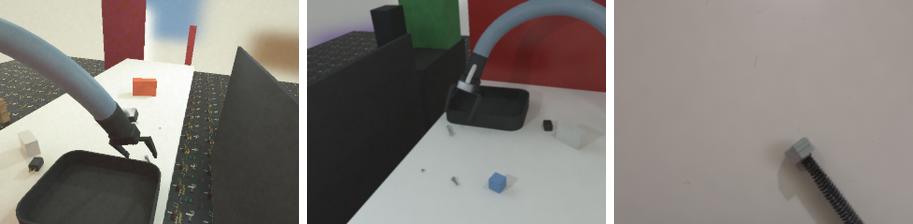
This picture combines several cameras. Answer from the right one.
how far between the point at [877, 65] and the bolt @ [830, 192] around 8.4 cm
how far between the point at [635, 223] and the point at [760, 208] around 5.2 cm
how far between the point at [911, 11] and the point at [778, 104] around 11.7 cm
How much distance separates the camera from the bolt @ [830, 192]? around 15.0 cm
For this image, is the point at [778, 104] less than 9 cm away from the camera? no
